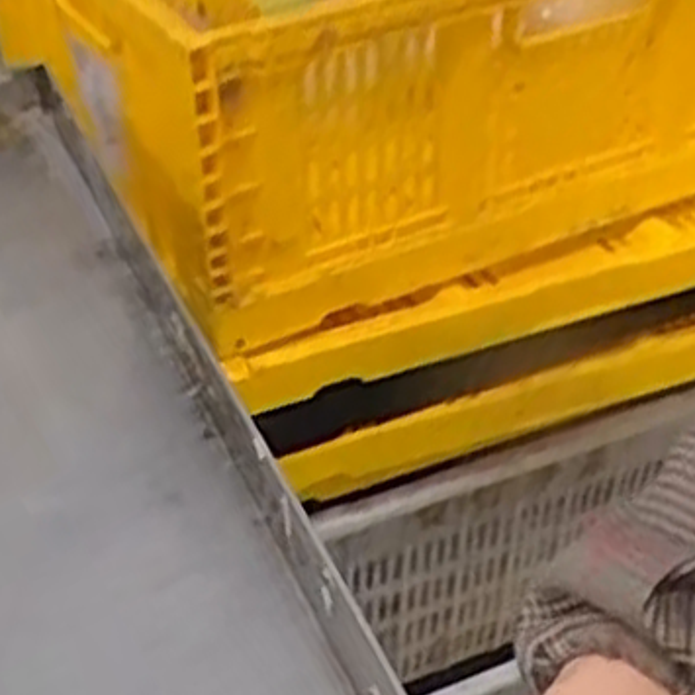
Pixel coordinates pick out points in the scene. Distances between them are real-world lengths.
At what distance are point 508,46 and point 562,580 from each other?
0.581 meters

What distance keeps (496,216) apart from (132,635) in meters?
0.509

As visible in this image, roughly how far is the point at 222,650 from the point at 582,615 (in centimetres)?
21.4

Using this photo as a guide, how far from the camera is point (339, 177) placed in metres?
0.907

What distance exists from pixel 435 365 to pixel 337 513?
0.153m

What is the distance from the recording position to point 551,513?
3.959 ft

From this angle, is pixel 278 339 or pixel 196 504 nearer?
pixel 196 504

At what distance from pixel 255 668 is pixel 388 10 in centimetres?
43.9

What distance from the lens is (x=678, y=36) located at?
100.4cm

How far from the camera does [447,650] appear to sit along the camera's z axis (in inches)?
49.25

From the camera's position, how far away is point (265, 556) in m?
0.611

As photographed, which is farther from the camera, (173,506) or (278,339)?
(278,339)

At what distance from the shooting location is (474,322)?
3.243ft

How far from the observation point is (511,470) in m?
1.120

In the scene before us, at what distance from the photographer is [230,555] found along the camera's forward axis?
618 mm

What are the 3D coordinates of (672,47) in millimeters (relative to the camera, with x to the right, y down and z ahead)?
(239, -218, 1009)

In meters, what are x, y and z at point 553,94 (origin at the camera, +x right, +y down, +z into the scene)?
(0.145, -0.176, 0.966)

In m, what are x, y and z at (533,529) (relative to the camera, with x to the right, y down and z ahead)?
(0.170, 0.167, 1.208)

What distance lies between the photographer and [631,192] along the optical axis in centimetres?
105.0

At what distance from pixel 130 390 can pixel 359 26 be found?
0.883ft
